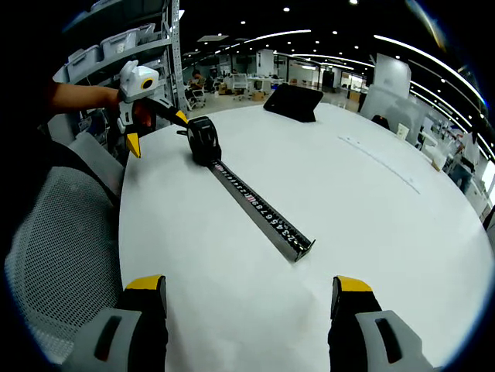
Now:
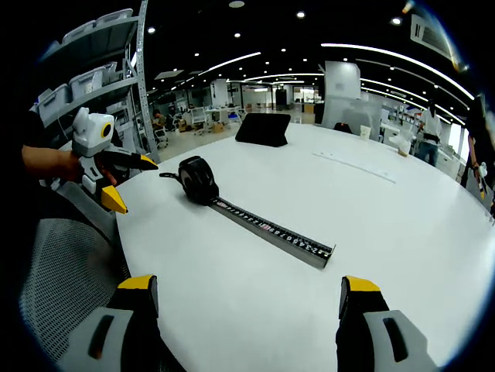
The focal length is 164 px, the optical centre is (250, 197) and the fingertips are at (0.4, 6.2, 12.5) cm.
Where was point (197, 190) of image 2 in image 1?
[198, 149]
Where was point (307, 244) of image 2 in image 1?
[285, 229]
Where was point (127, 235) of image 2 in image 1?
[129, 184]
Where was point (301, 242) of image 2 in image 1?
[280, 224]
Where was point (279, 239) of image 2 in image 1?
[259, 215]
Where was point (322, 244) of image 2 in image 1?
[302, 233]
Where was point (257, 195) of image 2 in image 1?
[259, 165]
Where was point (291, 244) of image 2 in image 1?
[268, 224]
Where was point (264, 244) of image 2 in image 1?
[245, 218]
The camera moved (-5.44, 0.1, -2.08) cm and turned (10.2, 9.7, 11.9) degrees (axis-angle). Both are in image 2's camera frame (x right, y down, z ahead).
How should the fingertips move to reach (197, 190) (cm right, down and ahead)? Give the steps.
Same point in image 1: (198, 149)
Lens distortion: small
With the camera's turn undone = (198, 149) rotated by (-10.2, -9.7, -11.9) degrees = (161, 192)
Shift in x = 161 - 197 = -36 px
Pixels from centre = 161 - 250 = -89 px
Depth = (focal length * move right - pixels from centre * move ahead) / shift = (164 * (-5.44) - (-89) * (-2.08)) / (-36) = (-892.16 - 185.12) / (-36) = -1077.28 / (-36) = 29.9 cm
Right of the camera: about -10.0 cm
Down from the camera: about -1.3 cm
Offset = (right, down, depth) - fingertips = (-10.0, -1.3, 29.9) - (0.4, 6.2, 12.5) = (-10.4, -7.5, 17.4) cm
Is that point where the fingertips would close? no
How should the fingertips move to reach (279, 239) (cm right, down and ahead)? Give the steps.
Same point in image 1: (259, 215)
Lens distortion: small
With the camera's turn undone = (259, 215) rotated by (-10.2, -9.7, -11.9) degrees = (238, 246)
Shift in x = 238 - 279 = -41 px
Pixels from centre = 238 - 250 = -12 px
Depth = (focal length * move right - pixels from centre * move ahead) / shift = (164 * (-5.44) - (-12) * (-2.08)) / (-41) = (-892.16 - 24.96) / (-41) = -917.12 / (-41) = 22.4 cm
Right of the camera: about 4.2 cm
Down from the camera: about 5.9 cm
Offset = (right, down, depth) - fingertips = (4.2, 5.9, 22.4) - (0.4, 6.2, 12.5) = (3.8, -0.3, 9.9) cm
Is that point where the fingertips would close? no
